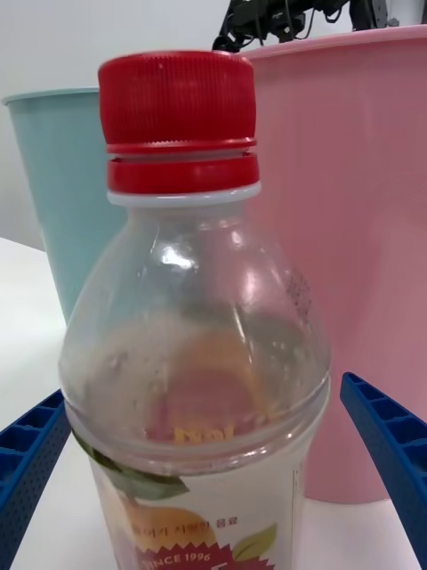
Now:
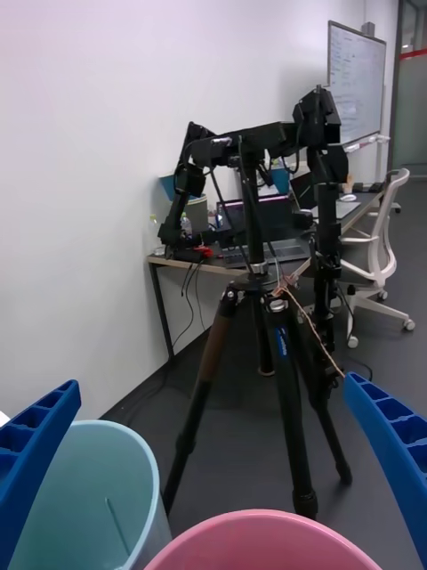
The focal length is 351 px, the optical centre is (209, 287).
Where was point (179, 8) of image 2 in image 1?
out of view
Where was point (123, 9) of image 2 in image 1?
out of view
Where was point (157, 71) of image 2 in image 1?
[189, 13]
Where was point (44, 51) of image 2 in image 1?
out of view
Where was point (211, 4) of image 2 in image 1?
out of view
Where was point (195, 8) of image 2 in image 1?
out of view
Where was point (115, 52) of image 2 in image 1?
out of view
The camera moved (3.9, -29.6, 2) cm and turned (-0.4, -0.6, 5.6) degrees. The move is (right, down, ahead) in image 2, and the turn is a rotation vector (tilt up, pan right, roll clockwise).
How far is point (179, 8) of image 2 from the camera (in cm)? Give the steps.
Same point in image 1: out of view, so can't triangulate
Depth: about 170.2 cm
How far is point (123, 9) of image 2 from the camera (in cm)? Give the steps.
Same point in image 1: out of view, so can't triangulate
Depth: about 146.1 cm
